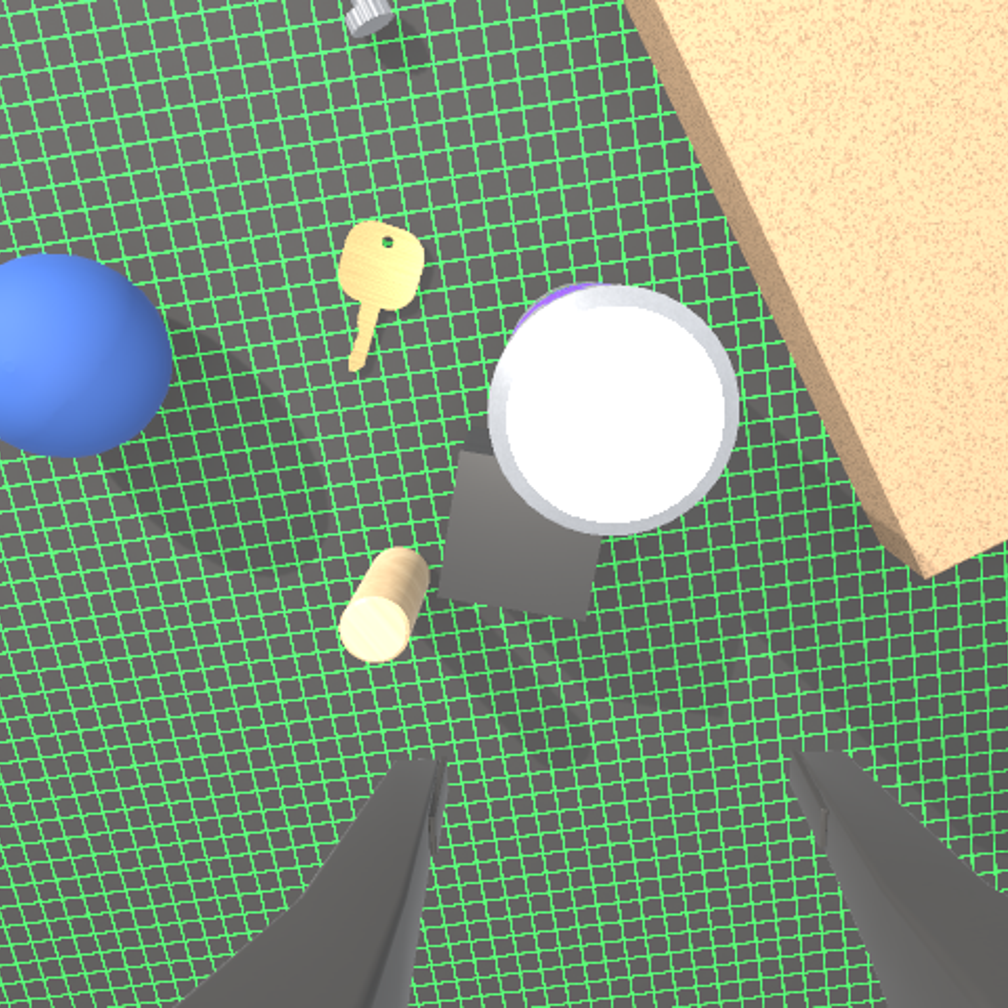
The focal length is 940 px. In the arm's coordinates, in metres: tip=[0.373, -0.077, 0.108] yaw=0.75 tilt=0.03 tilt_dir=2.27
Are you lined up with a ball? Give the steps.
Ball: pixel (59, 355)
Going straight down, the gripper lands at: (579, 521)
Gap right in the picture ≈ -0.146 m
Gap up in the picture ≈ 0.054 m
Picture right, in the arm's axes = (cos(yaw), sin(yaw)) = (cos(0.75), sin(0.75)) = (0.732, 0.682)
Picture up, in the arm's axes = (-sin(yaw), cos(yaw)) = (-0.682, 0.732)
Move = gap right * picture right + gap up * picture up = -0.146 * (0.732, 0.682) + 0.054 * (-0.682, 0.732) = (-0.144, -0.060) m
New position = tip + move = (0.373, -0.077) + (-0.144, -0.060) = (0.229, -0.137) m
Distance to move = sqrt((-0.144)^2 + (-0.060)^2) = 0.156 m
Lined up (within 0.02 m)? 0.156 >= 0.02, so no
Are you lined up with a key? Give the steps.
Key: pixel (379, 276)
Going straight down, the gripper lands at: (579, 521)
Gap right in the picture ≈ -0.064 m
Gap up in the picture ≈ 0.075 m
Picture right, in the arm's axes = (cos(yaw), sin(yaw)) = (cos(0.75), sin(0.75)) = (0.732, 0.682)
Picture up, in the arm's axes = (-sin(yaw), cos(yaw)) = (-0.682, 0.732)
Move = gap right * picture right + gap up * picture up = -0.064 * (0.732, 0.682) + 0.075 * (-0.682, 0.732) = (-0.098, 0.011) m
New position = tip + move = (0.373, -0.077) + (-0.098, 0.011) = (0.275, -0.066) m
Distance to move = sqrt((-0.098)^2 + 0.011^2) = 0.099 m
Lined up (within 0.02 m)? 0.099 >= 0.02, so no
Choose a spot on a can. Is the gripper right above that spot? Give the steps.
Can: pixel (612, 408)
Going straight down, the gripper lands at: (579, 521)
Gap right in the picture ≈ 0.004 m
Gap up in the picture ≈ 0.047 m
Picture right, in the arm's axes = (cos(yaw), sin(yaw)) = (cos(0.75), sin(0.75)) = (0.732, 0.682)
Picture up, in the arm's axes = (-sin(yaw), cos(yaw)) = (-0.682, 0.732)
Move = gap right * picture right + gap up * picture up = 0.004 * (0.732, 0.682) + 0.047 * (-0.682, 0.732) = (-0.029, 0.037) m
New position = tip + move = (0.373, -0.077) + (-0.029, 0.037) = (0.344, -0.040) m
Distance to move = sqrt((-0.029)^2 + 0.037^2) = 0.047 m
Lined up (within 0.02 m)? 0.047 >= 0.02, so no
